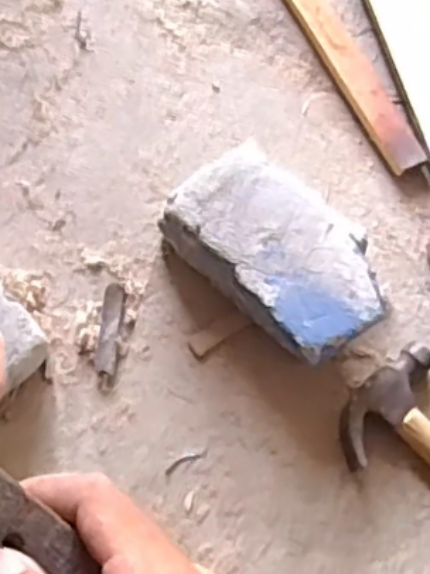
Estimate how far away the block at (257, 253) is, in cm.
75.0
